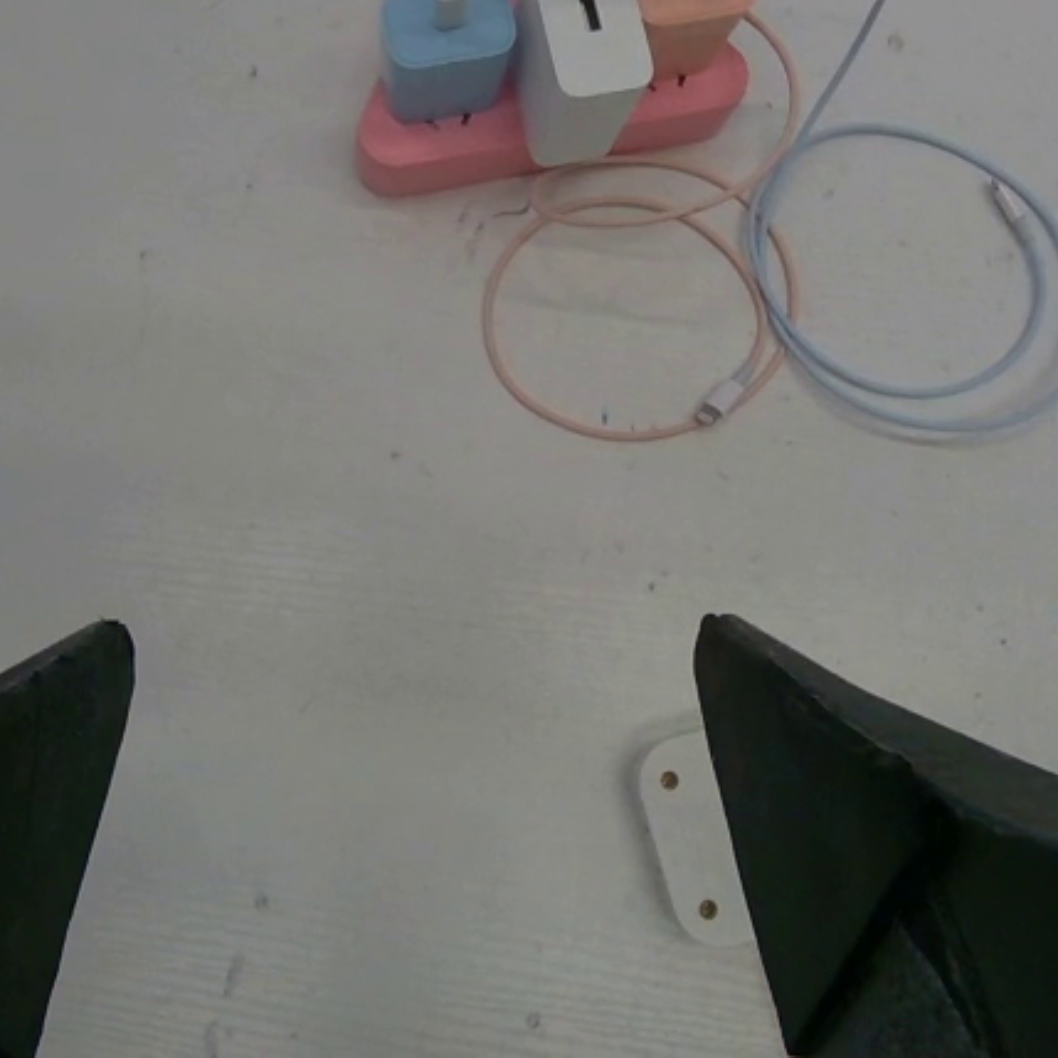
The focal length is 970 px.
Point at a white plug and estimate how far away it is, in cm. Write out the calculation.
Position in the image: (583, 33)
Edges: (520, 55), (645, 37)
Size in the image = √((645 − 520)² + (55 − 37)²) = 126 px
Actual size ≈ 4.2 cm
Depth = focal length × actual size ÷ size in the image = 970 × 4.2 ÷ 126 = 32.3 cm
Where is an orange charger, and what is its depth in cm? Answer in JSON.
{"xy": [691, 23], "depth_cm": 31.9}
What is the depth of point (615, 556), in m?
0.34
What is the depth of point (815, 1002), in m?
0.10
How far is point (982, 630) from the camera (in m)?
0.34
